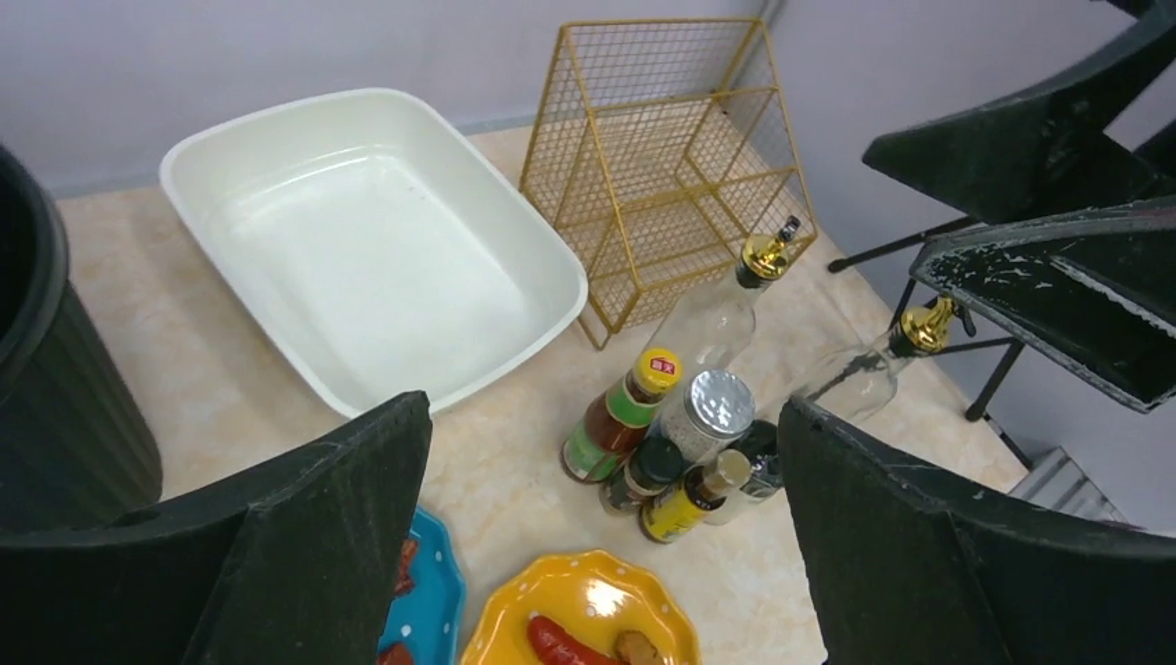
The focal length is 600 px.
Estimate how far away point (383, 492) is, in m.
0.118
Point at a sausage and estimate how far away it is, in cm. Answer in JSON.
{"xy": [545, 629], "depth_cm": 45.5}
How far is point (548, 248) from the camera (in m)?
0.619
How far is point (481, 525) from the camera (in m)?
0.517
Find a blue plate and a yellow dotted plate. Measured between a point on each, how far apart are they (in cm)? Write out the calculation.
Blue plate: pixel (422, 624), depth ≈ 45.4 cm
Yellow dotted plate: pixel (602, 596), depth ≈ 50.6 cm
Gap in the image plane ≈ 13.8 cm
Depth gap = 50.6 − 45.4 = 5.2 cm
Total distance = √(gap in the image plane² + depth gap²) = √(13.8² + 5.2²) = 14.7 cm
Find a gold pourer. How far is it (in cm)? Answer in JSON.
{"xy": [924, 322], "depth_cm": 42.2}
